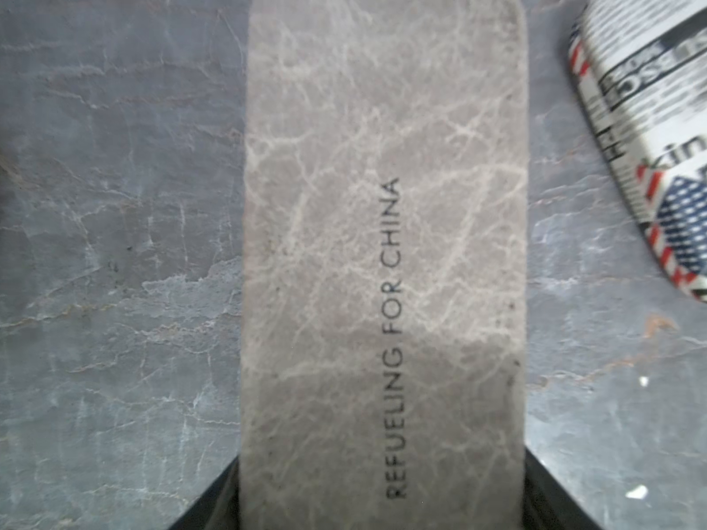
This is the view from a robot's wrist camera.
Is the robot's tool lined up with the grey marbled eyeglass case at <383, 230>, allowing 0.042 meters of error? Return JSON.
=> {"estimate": false}
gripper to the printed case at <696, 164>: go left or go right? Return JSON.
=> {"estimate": "right"}
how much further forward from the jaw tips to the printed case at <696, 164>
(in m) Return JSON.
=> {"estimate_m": 0.080}
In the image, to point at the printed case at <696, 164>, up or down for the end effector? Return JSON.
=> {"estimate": "up"}
